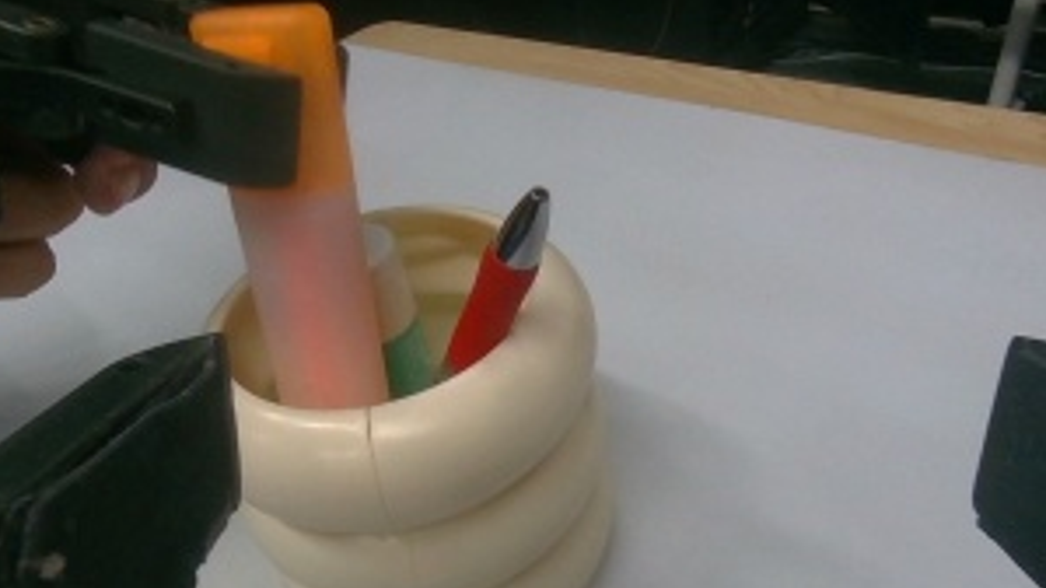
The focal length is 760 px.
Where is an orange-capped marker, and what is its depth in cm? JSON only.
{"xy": [302, 218], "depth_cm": 16.0}
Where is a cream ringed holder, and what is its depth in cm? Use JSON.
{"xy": [425, 463], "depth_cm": 15.5}
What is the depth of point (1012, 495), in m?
0.08
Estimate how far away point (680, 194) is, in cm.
38.5
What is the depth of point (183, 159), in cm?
14.3
